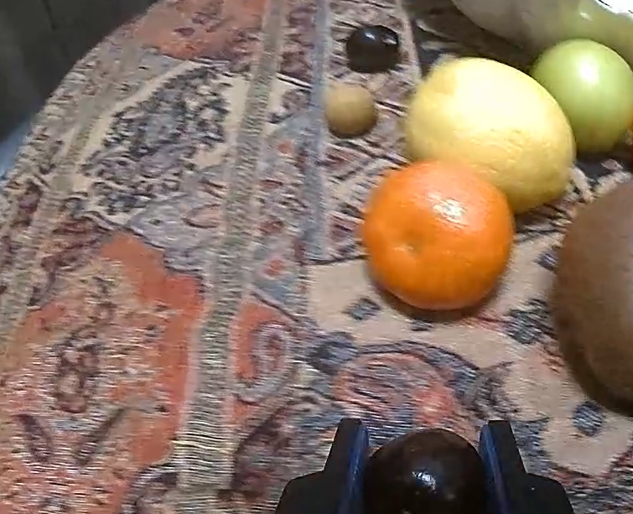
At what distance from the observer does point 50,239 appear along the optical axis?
21.9 cm

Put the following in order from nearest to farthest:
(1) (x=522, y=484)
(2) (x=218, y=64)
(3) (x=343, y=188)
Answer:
(1) (x=522, y=484), (3) (x=343, y=188), (2) (x=218, y=64)

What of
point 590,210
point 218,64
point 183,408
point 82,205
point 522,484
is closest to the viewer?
point 522,484

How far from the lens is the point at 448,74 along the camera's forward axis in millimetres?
167

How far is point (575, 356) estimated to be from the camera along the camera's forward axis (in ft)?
0.458

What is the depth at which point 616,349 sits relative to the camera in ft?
0.361

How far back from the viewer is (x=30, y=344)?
18.1 centimetres

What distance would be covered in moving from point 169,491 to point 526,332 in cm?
11.9

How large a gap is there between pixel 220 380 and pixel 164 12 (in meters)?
0.338

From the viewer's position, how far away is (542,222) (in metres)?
0.176

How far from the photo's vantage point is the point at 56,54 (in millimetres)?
410

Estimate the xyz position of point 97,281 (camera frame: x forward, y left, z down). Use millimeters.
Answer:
(195, 89, 8)

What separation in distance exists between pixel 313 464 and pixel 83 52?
0.453 m

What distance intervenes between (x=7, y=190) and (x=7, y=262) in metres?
0.062

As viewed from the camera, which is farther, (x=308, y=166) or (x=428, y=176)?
(x=308, y=166)

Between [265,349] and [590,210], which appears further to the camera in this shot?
[265,349]

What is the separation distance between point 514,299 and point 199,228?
12.2cm

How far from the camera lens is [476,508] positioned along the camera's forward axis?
9.6 centimetres

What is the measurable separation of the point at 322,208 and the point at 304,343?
0.196 feet

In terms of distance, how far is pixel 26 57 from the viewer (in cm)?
38.6

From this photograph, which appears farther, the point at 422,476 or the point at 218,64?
the point at 218,64

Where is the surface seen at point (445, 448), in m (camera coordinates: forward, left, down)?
(0.102, -0.027, 0.041)

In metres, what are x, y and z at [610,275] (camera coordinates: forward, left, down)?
(0.113, -0.073, 0.004)
